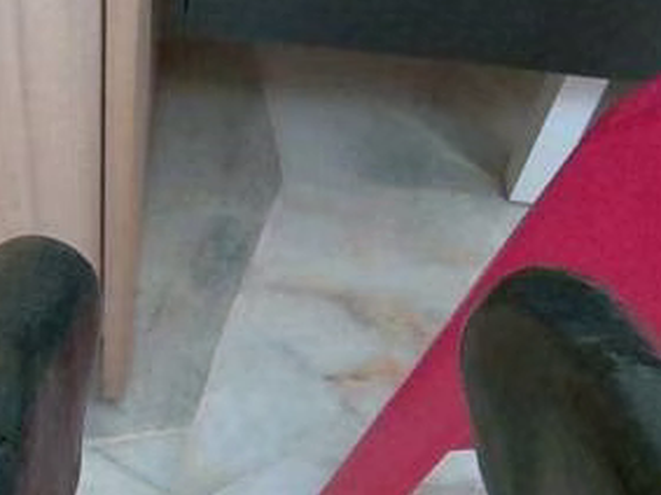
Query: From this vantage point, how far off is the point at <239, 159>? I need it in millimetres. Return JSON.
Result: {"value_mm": 932}
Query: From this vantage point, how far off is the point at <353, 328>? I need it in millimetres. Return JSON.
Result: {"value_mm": 818}
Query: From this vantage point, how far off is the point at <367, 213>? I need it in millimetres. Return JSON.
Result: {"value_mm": 917}
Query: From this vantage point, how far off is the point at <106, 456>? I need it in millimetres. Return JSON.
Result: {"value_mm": 684}
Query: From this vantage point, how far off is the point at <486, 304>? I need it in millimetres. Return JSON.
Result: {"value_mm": 104}
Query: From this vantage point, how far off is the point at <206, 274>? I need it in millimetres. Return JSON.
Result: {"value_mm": 826}
